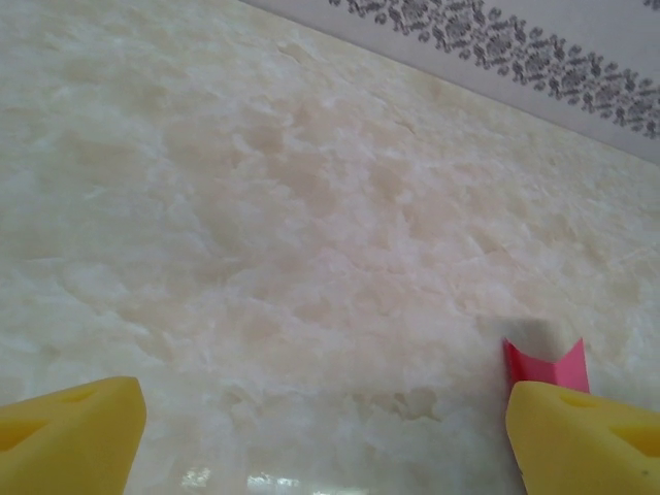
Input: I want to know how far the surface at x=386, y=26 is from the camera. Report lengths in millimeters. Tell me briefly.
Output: Somewhere near 490 mm.
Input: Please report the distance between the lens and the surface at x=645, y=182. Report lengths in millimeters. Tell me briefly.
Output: Around 608 mm.
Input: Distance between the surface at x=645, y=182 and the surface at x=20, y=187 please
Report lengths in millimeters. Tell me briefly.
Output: ~779 mm
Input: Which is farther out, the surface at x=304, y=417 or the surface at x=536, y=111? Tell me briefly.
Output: The surface at x=536, y=111 is more distant.
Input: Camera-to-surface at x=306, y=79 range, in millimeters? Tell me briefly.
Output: It's roughly 453 mm from the lens.
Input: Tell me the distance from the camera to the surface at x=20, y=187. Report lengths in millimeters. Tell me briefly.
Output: It's 295 mm away.
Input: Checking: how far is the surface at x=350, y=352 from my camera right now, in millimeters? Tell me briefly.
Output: 326 mm, roughly.
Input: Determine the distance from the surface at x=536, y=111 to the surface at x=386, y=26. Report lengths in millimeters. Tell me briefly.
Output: Approximately 261 mm.
